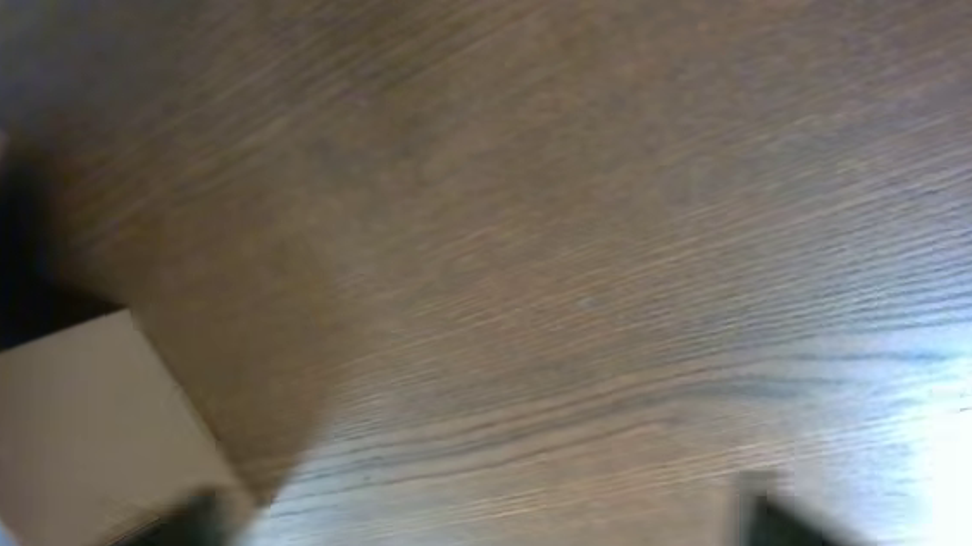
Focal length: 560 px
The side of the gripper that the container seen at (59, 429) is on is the left.
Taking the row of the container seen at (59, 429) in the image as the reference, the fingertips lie below it.
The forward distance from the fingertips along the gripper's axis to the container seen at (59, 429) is 12.5 cm.
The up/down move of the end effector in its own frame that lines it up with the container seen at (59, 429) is 7.8 cm down.
